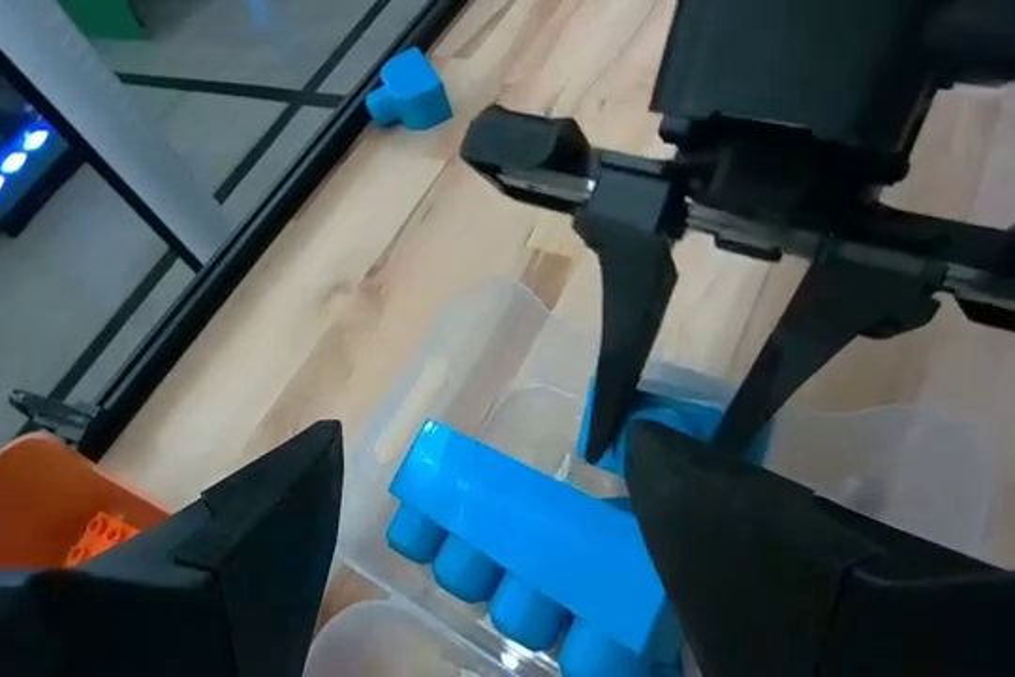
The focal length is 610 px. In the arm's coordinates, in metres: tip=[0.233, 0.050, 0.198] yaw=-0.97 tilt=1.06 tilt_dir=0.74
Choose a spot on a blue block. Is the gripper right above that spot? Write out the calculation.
Blue block: at (410, 102)
Spot straight below the gripper: (556, 641)
Gap right in the image ≈ -0.057 m
Gap up in the image ≈ 0.382 m
Image right, in the arm's axes = (cos(yaw), sin(yaw)) = (cos(-0.97), sin(-0.97)) = (0.565, -0.825)
Image up, in the arm's axes = (-sin(yaw), cos(yaw)) = (0.825, 0.565)
Move = gap right * image right + gap up * image up = -0.057 * (0.565, -0.825) + 0.382 * (0.825, 0.565) = (0.283, 0.263) m
Target = tip + move = (0.233, 0.050) + (0.283, 0.263) = (0.516, 0.313) m
Length of the move = sqrt(0.283^2 + 0.263^2) = 0.386 m
Lined up (within 0.02 m)? 0.386 >= 0.02, so no
